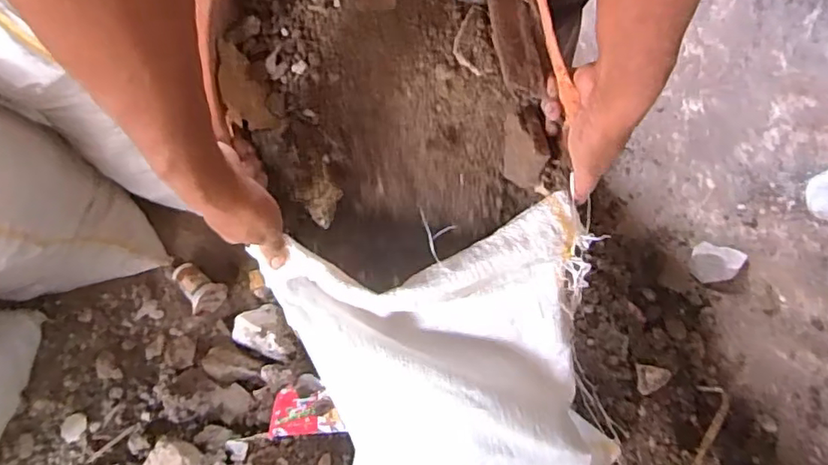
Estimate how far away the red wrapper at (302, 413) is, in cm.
85.6
